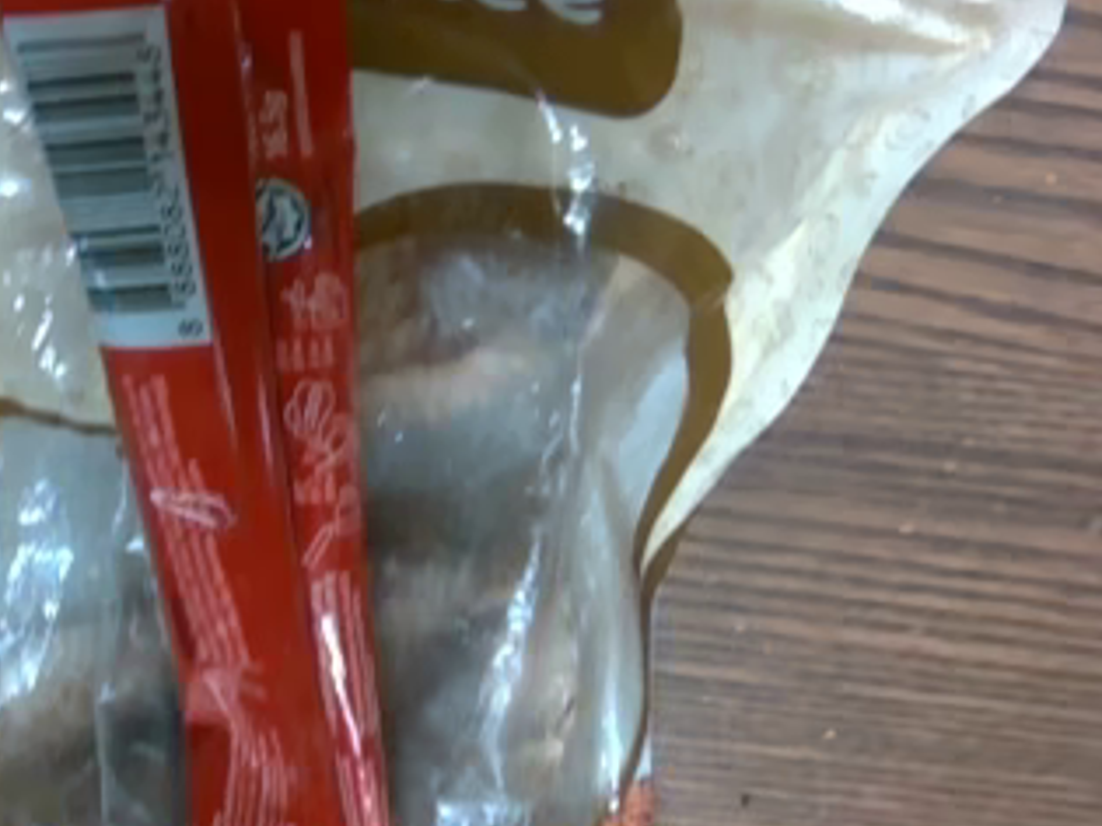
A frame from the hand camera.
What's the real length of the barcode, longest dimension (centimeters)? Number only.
3.2
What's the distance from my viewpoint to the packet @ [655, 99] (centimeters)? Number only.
11.6
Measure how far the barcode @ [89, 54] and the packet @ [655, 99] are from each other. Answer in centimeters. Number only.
5.7
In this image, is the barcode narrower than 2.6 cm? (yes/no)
yes
